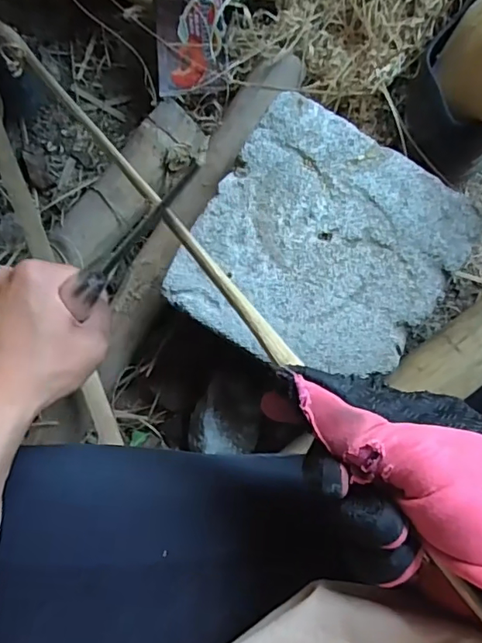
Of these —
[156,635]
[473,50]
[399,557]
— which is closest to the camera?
[399,557]

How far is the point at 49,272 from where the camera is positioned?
1.097 ft

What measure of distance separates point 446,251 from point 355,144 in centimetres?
10.8

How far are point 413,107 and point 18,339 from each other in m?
0.36

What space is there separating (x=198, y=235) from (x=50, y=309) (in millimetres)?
138

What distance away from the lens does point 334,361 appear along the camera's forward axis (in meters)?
0.41

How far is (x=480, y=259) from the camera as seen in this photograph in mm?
497

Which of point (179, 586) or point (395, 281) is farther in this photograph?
point (395, 281)

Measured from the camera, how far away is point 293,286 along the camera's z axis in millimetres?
411

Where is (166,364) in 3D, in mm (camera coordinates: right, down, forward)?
(-70, 41, 505)

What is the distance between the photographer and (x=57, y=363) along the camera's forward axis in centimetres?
32.1

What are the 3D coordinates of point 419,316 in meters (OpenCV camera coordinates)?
(0.138, -0.003, 0.409)

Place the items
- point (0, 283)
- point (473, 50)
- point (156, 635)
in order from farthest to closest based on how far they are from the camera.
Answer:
point (473, 50) → point (0, 283) → point (156, 635)

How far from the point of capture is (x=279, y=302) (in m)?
0.41

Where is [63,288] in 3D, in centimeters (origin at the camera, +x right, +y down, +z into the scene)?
(-11.1, -2.1, 33.4)

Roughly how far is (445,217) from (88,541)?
1.114 feet

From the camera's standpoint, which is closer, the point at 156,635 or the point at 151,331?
the point at 156,635

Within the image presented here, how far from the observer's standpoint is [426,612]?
0.745 ft

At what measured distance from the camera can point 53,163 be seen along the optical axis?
0.56m

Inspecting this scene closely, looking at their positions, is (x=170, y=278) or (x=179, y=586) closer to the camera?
(x=179, y=586)

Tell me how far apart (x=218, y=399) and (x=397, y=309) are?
0.19 metres

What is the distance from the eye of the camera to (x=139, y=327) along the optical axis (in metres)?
0.49

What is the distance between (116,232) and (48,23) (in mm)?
235
